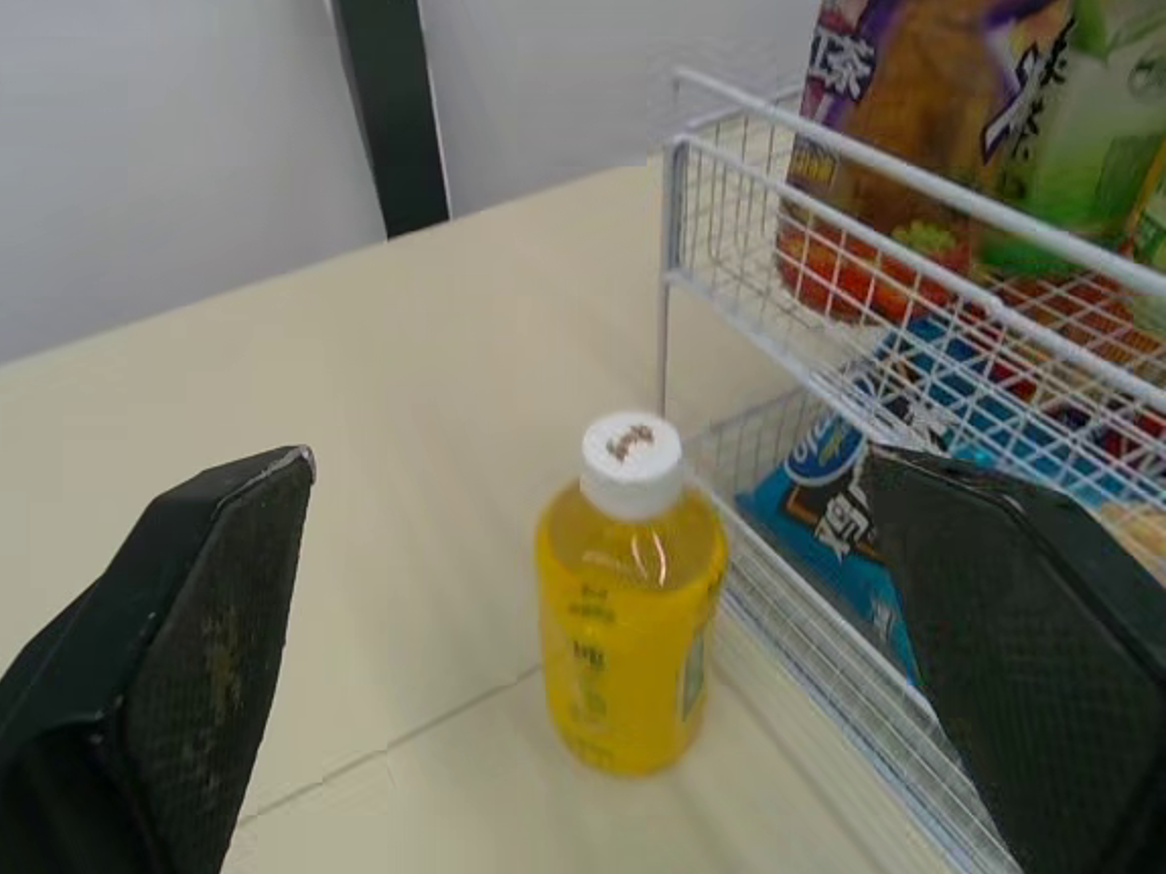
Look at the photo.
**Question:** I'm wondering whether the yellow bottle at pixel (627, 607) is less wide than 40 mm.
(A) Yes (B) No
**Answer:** B

